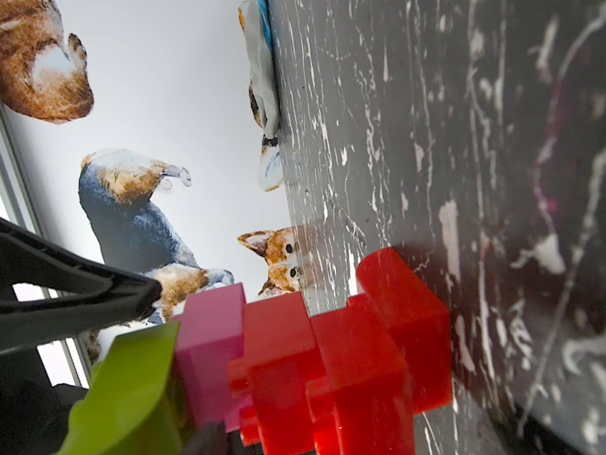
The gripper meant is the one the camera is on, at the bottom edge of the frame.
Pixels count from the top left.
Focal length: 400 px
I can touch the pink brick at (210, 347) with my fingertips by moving 4.2 centimetres to the left, 0.7 centimetres up and 2.1 centimetres forward.
